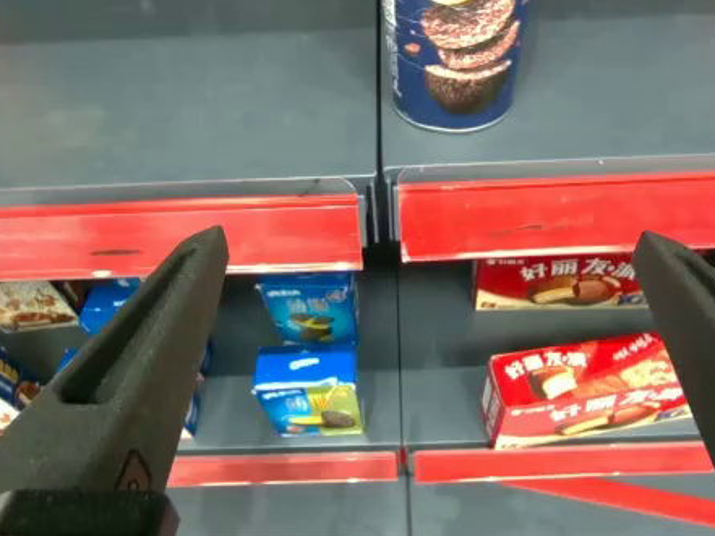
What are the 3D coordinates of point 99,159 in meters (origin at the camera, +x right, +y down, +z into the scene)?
(-0.138, -0.059, 0.293)

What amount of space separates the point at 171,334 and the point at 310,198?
0.183 meters

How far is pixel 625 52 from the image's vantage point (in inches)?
12.31

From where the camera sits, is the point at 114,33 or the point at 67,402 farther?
the point at 114,33

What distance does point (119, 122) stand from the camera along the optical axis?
0.312 m

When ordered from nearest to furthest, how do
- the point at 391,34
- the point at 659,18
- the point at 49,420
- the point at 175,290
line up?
the point at 49,420
the point at 175,290
the point at 391,34
the point at 659,18

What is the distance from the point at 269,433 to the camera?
1.953 feet

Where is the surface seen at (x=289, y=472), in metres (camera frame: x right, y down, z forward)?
(-0.075, 0.232, 0.604)

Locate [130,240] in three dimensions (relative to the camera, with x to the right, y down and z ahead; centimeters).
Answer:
(-11.7, -1.4, 28.4)

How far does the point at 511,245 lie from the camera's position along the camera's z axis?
10.86 inches

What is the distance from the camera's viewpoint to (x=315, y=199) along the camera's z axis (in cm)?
26.9

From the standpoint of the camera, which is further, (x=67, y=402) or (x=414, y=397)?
(x=414, y=397)

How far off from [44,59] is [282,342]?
1.292 ft

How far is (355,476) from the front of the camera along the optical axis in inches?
23.80

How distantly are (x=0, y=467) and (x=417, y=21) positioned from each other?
239mm

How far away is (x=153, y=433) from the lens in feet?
0.287

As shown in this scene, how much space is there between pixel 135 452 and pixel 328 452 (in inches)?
21.20

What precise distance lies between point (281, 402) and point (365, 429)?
4.91 inches

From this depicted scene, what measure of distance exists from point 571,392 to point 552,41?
13.01 inches

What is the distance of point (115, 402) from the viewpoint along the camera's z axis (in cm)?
7.9

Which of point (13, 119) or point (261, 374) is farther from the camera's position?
point (261, 374)

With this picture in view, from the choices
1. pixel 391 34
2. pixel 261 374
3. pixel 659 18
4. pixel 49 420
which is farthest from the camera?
pixel 261 374

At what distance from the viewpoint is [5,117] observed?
1.071ft
